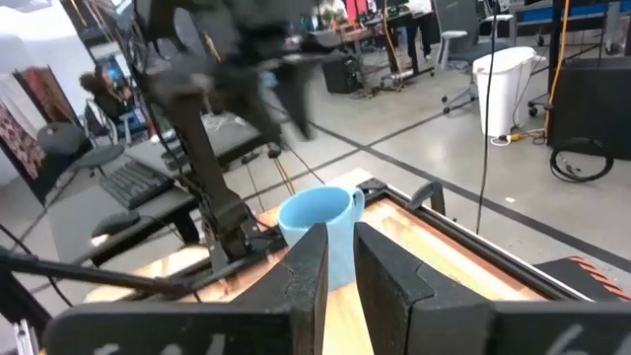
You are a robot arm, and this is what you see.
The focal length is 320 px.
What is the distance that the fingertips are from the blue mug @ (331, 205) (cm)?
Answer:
27.6
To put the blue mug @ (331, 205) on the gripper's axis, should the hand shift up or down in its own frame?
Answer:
down
